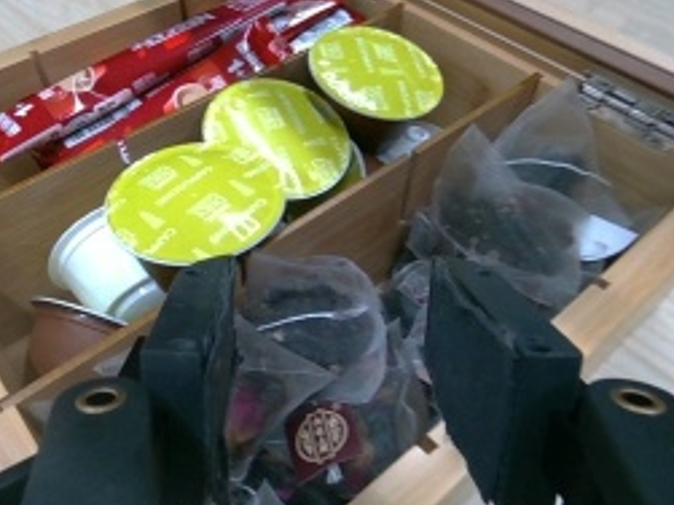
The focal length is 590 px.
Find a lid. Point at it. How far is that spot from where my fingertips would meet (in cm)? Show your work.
Where the fingertips would meet: at (327, 296), depth ~ 11.2 cm
Lid: at (197, 202), depth ~ 16.8 cm
Ahead = object depth - fingertip depth = 16.8 - 11.2 = 5.6 cm
Right of the fingertips ~ -3.3 cm
Down from the fingertips ~ -2.4 cm
Distance = sqrt(ahead**2 + right**2 + down**2) = sqrt(5.6**2 + (-3.3)**2 + (-2.4)**2) = 6.9 cm
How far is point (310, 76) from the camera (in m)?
0.231
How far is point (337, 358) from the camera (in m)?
0.166
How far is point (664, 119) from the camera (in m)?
0.192
